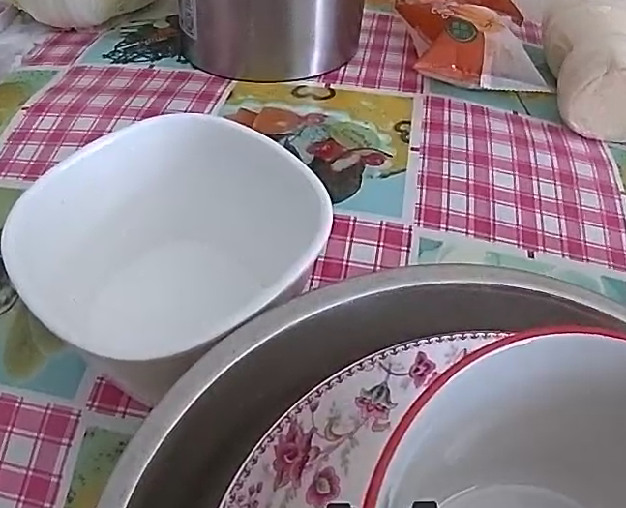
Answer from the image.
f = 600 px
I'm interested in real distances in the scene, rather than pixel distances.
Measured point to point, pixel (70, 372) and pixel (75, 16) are 0.296 m apart.
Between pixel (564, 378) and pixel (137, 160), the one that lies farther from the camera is pixel (137, 160).
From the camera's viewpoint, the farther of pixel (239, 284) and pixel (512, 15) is pixel (512, 15).
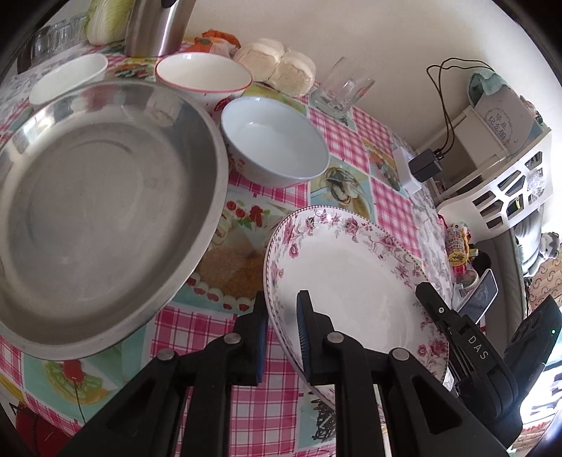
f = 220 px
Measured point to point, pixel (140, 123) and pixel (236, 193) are 0.122 m apart.
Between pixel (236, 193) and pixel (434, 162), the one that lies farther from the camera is pixel (434, 162).
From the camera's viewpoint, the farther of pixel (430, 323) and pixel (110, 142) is pixel (430, 323).
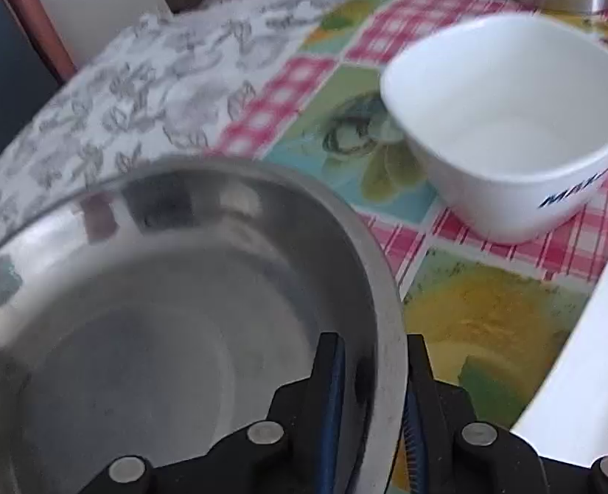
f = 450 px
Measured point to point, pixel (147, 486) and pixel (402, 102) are 0.177 m apart.
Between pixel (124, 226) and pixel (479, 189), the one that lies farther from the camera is pixel (124, 226).
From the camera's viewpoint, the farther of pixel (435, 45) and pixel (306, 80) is pixel (306, 80).
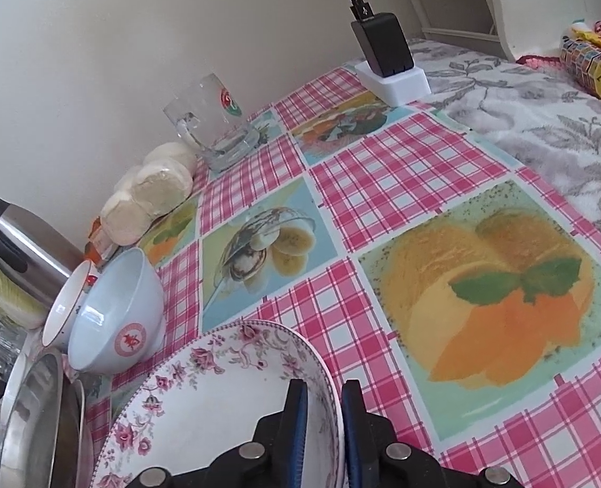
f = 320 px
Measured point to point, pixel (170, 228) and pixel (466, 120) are 0.336 m apart.
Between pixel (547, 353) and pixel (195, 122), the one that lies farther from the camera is pixel (195, 122).
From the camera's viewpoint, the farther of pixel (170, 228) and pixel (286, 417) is pixel (170, 228).
